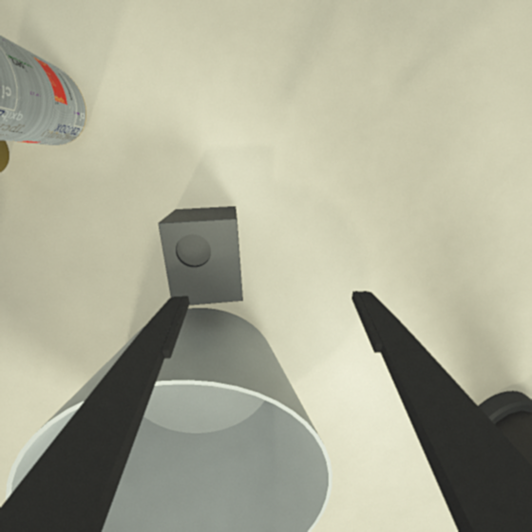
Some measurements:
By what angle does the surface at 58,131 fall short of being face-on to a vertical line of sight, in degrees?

90 degrees

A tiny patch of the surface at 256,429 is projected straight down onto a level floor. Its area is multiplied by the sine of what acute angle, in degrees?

10 degrees

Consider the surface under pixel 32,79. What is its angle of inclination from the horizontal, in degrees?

90 degrees

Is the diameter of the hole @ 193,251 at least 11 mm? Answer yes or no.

yes

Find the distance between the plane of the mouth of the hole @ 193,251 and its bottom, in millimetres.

5 mm

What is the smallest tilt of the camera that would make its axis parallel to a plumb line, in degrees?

21 degrees

